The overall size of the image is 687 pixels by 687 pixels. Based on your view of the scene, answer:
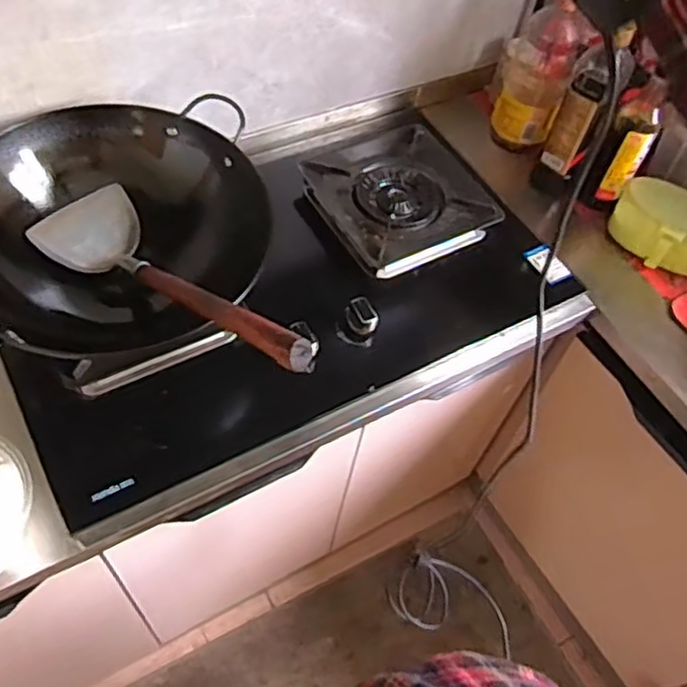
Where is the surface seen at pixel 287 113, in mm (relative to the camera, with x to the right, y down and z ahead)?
(-83, -339, 1000)

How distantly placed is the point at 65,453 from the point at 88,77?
0.45 m

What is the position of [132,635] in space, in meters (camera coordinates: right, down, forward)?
(-0.409, 0.566, 1.321)

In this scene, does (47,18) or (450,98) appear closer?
(47,18)

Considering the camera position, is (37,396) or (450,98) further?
(450,98)

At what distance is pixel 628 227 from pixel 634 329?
15.6 centimetres

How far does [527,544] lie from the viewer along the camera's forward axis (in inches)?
53.03

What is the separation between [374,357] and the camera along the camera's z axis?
1418 millimetres

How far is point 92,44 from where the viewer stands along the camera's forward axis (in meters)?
0.79

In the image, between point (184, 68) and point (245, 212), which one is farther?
point (184, 68)

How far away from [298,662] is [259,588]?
15.5 cm

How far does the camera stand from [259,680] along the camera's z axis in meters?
1.26

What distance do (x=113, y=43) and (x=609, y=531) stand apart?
3.484ft

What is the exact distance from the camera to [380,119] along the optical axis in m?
1.10

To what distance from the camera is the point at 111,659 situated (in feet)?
4.26

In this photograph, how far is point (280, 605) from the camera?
1336 millimetres

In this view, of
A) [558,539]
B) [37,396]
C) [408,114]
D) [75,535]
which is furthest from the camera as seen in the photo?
[558,539]

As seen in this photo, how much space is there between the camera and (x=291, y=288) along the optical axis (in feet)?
4.56

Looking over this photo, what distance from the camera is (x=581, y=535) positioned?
1228 millimetres

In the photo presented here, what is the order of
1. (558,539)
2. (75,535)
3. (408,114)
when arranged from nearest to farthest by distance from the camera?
1. (75,535)
2. (408,114)
3. (558,539)

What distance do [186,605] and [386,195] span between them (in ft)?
2.85

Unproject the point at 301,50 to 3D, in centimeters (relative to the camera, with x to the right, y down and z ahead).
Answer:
(-5.8, -40.4, 93.8)

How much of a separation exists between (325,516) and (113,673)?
1.612ft
